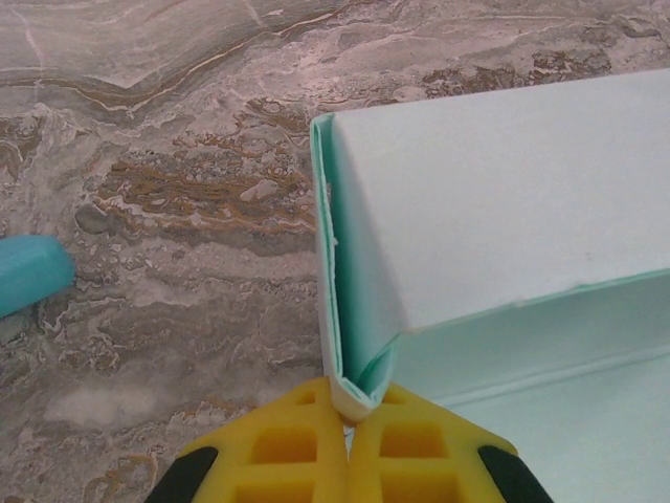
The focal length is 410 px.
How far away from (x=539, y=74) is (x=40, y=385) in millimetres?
268

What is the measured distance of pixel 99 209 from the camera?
0.163 m

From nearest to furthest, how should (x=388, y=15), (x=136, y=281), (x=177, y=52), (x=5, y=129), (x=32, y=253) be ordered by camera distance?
(x=32, y=253) < (x=136, y=281) < (x=5, y=129) < (x=177, y=52) < (x=388, y=15)

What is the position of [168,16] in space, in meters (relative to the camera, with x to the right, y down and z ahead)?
(-0.090, -0.123, 0.212)

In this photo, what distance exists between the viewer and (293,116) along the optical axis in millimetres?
194

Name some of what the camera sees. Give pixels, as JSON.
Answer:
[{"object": "paper box", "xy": [492, 210]}]

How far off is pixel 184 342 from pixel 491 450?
0.115 m

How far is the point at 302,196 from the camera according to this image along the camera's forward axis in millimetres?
176

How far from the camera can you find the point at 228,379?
142mm

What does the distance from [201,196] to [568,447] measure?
0.168 metres

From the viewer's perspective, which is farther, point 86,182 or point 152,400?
point 86,182

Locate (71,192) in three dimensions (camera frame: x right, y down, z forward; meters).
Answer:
(-0.109, -0.024, 0.165)

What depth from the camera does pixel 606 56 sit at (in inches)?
9.38

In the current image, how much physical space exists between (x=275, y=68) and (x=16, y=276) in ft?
0.472

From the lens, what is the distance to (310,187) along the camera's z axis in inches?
7.01

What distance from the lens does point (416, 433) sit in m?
0.070

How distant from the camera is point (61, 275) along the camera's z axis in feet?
0.444
